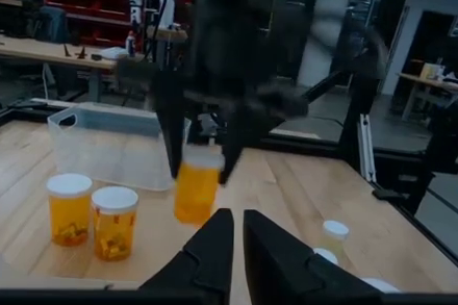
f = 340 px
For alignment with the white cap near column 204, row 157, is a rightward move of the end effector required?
No
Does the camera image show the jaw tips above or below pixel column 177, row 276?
Above
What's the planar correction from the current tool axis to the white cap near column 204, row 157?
1.9 centimetres to the left, 4.4 centimetres down
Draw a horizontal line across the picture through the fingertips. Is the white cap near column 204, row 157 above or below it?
Above
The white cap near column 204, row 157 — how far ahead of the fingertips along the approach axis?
21.3 centimetres
